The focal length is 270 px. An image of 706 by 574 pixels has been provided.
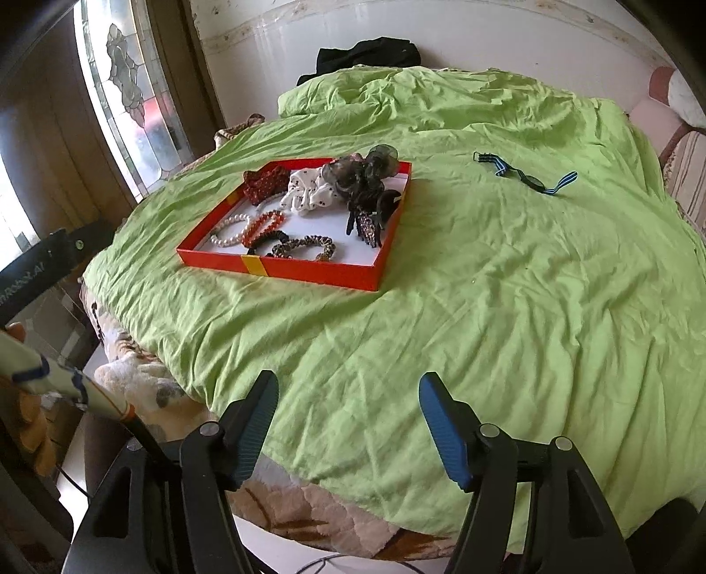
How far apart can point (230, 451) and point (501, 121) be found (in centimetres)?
72.6

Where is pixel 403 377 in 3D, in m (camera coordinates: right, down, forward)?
(0.039, 0.053, 0.187)

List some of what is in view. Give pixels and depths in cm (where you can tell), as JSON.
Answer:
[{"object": "red tray", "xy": [309, 270], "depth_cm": 24.9}, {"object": "green bedspread", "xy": [507, 273], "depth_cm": 23.8}, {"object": "red bead bracelet", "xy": [263, 228]}, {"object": "pearl bracelet", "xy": [229, 232]}, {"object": "blue-striped strap", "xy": [524, 175], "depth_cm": 36.1}, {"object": "patterned blanket", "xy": [145, 392], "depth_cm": 19.9}]

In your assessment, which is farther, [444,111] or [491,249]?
[444,111]

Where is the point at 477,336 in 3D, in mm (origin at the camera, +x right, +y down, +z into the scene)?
(102, 26, 195)

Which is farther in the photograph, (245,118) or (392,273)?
(245,118)

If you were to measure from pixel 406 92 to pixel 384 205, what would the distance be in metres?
0.494

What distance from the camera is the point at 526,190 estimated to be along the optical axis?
1.135 feet

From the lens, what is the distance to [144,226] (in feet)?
1.291

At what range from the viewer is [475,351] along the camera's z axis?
18.8 centimetres

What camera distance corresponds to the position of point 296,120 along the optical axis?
2.026ft

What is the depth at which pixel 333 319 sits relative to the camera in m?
0.228

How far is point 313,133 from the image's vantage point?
56.8 centimetres

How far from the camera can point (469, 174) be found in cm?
38.4

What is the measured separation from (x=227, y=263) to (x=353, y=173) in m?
0.185

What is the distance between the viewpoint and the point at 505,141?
17.76 inches

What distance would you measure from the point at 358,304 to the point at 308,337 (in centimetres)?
5.2

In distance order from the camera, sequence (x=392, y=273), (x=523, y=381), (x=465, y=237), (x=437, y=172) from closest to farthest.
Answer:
(x=523, y=381), (x=392, y=273), (x=465, y=237), (x=437, y=172)
